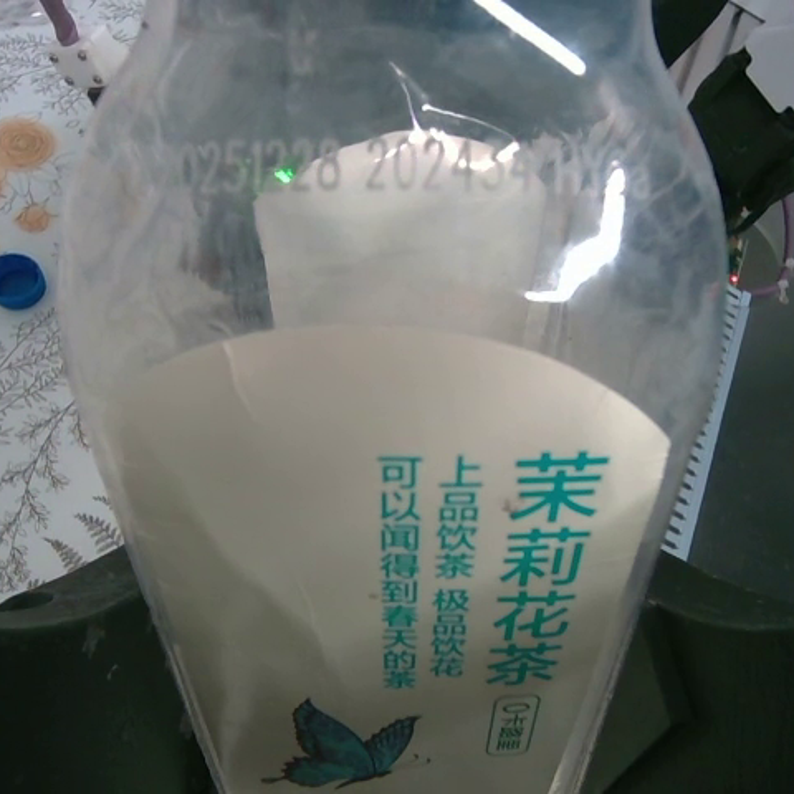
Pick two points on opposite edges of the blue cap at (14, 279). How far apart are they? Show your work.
Real span ~ 3.4 cm
Edge pixels: (14, 253), (14, 310)
Span in the image = 310 - 253 = 57 px
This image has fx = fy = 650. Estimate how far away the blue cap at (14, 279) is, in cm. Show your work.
Distance from the camera = focal length * real span / span in the image = 650 * 3.4 / 57 = 38.8 cm
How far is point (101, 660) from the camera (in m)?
0.065
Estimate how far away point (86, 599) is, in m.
0.075
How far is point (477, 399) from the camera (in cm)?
5.4
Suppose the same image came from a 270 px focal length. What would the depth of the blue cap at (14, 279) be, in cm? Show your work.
Distance from the camera = focal length * real span / span in the image = 270 * 3.4 / 57 = 16.1 cm
